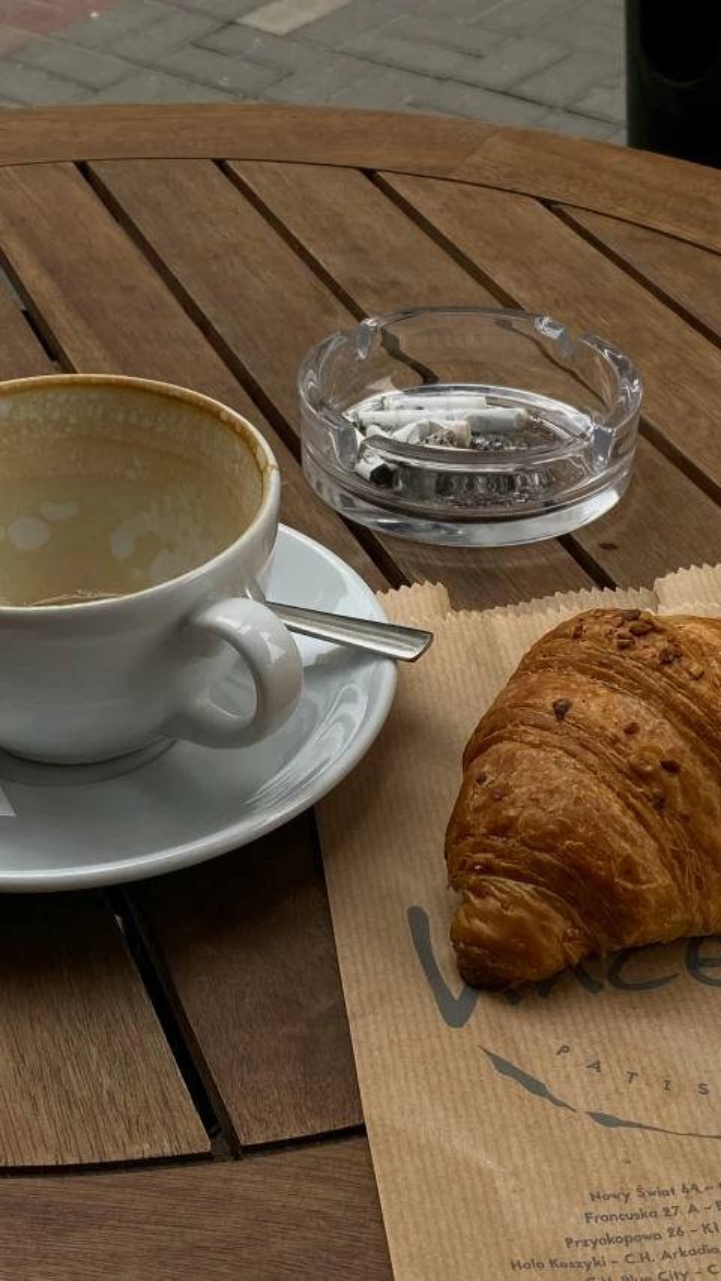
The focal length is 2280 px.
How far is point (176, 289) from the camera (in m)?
0.792
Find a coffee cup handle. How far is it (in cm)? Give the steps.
Position in the image: (263, 669)
Edge pixels: (223, 747), (266, 605)
Size in pixels = √((266 − 223)² + (747 − 605)²) = 148 px
Actual size ≈ 3.5 cm
Depth = focal length × actual size ÷ size in pixels = 2280 × 3.5 ÷ 148 = 53.9 cm
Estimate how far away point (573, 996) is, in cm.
53.7
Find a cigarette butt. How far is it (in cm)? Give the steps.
Position in the image: (433, 401)
Edge pixels: (382, 403), (487, 401)
Size in pixels = √((487 − 382)² + (403 − 401)²) = 105 px
Actual size ≈ 3.3 cm
Depth = focal length × actual size ÷ size in pixels = 2280 × 3.3 ÷ 105 = 71.7 cm
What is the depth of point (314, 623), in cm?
60.5
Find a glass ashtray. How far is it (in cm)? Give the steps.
Position in the image: (467, 424)
Edge pixels: (302, 418), (636, 430)
Size in pixels = √((636 − 302)² + (430 − 418)²) = 334 px
Actual size ≈ 10.3 cm
Depth = focal length × actual size ÷ size in pixels = 2280 × 10.3 ÷ 334 = 70.3 cm
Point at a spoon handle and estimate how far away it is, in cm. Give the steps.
Position in the image: (356, 632)
Edge pixels: (269, 607), (427, 648)
Size in pixels = √((427 − 269)² + (648 − 607)²) = 163 px
Actual size ≈ 4.3 cm
Depth = focal length × actual size ÷ size in pixels = 2280 × 4.3 ÷ 163 = 60.1 cm
